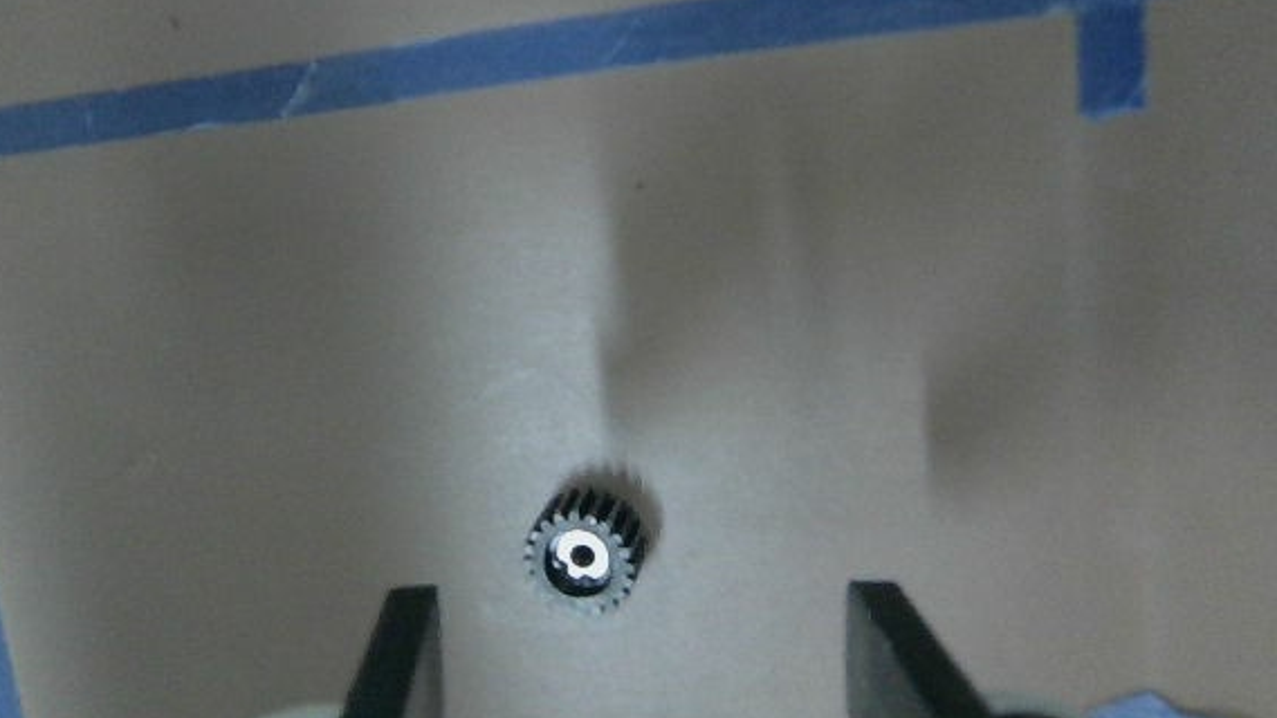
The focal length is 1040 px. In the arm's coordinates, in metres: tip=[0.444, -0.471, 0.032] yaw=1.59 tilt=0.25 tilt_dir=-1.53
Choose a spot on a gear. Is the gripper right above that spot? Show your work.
Gear: pixel (586, 539)
Going straight down, the gripper lands at: (676, 541)
Offset right in the picture ≈ -0.016 m
Offset up in the picture ≈ 0.000 m
Picture right, in the arm's axes = (cos(yaw), sin(yaw)) = (cos(1.59), sin(1.59)) = (-0.019, 1.000)
Picture up, in the arm's axes = (-sin(yaw), cos(yaw)) = (-1.000, -0.019)
Move = offset right × picture right + offset up × picture up = -0.016 × (-0.019, 1.000) + 0.000 × (-1.000, -0.019) = (0.000, -0.016) m
Target = tip + move = (0.444, -0.471) + (0.000, -0.016) = (0.444, -0.487) m
Distance to move = √(0.000² + (-0.016)²) = 0.016 m
Lined up (within 0.02 m)? 0.016 < 0.02, so yes
